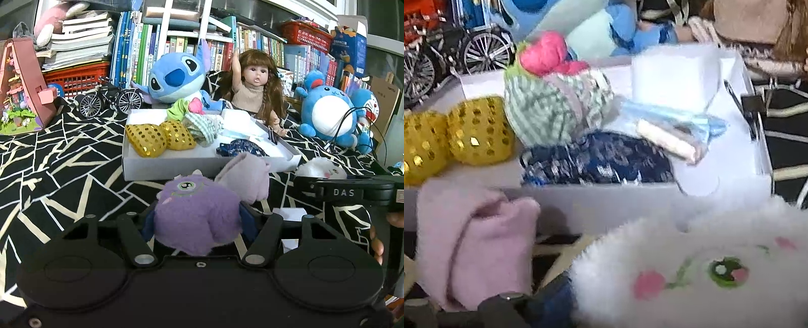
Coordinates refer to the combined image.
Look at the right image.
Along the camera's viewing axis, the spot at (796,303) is 10.7 cm out.
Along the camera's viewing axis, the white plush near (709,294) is 11.2 cm out.
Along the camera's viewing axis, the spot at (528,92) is 32.4 cm out.
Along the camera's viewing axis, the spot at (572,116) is 32.9 cm out.
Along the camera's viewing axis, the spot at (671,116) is 31.4 cm out.
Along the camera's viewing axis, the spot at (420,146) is 32.4 cm out.
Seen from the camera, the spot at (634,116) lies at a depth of 33.8 cm.
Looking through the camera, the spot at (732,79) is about 36.0 cm away.
